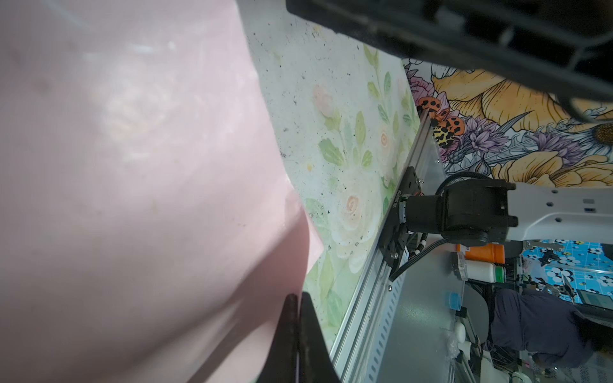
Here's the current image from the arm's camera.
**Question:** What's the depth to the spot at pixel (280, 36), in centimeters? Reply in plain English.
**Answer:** I'd estimate 23.2 centimetres.

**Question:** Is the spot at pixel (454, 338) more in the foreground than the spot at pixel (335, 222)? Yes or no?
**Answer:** No

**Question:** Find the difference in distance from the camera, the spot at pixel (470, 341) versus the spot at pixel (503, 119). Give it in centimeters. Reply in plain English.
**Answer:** 15.4 centimetres more distance.

